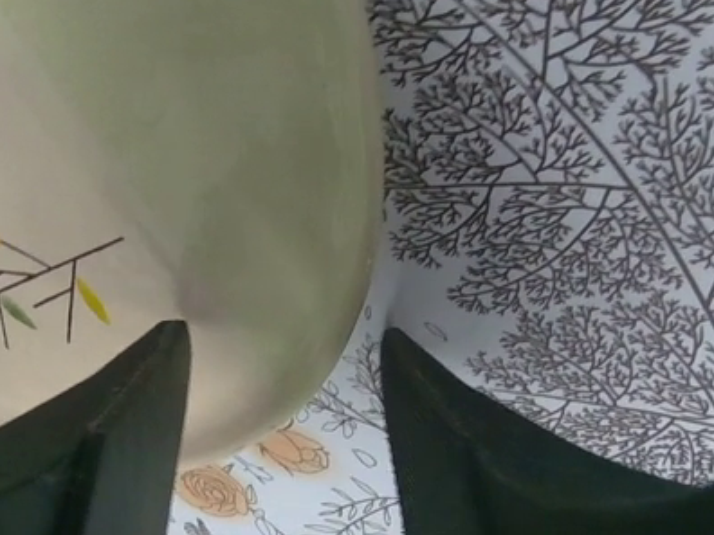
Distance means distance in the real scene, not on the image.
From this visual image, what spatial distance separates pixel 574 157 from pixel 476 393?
0.04 meters

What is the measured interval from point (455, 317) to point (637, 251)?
0.119ft

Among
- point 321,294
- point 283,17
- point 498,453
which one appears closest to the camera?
point 498,453

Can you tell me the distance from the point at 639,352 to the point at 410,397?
5.0cm

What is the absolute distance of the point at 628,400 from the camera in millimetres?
146

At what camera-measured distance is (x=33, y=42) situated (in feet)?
0.40

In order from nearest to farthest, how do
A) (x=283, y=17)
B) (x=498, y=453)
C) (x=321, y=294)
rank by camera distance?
(x=498, y=453)
(x=283, y=17)
(x=321, y=294)

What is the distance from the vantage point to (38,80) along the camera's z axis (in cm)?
12.5

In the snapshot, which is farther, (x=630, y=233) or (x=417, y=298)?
(x=417, y=298)

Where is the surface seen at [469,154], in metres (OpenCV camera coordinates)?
(0.019, -0.019, 0.122)

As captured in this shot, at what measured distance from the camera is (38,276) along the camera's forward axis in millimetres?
159

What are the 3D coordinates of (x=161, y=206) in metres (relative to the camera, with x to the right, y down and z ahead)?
(-0.039, -0.012, 0.136)

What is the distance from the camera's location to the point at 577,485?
73 mm

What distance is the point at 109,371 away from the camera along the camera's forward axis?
113 millimetres

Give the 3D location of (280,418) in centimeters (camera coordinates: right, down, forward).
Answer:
(-1.7, 3.4, 15.9)

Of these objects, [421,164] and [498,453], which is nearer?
[498,453]

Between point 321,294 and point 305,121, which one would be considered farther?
point 321,294

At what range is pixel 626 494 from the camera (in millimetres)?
68

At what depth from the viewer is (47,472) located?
0.07 metres

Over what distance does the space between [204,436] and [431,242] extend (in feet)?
0.26

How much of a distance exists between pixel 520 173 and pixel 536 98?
14 mm

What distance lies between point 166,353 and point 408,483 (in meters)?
0.05

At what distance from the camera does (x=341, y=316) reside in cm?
13.9
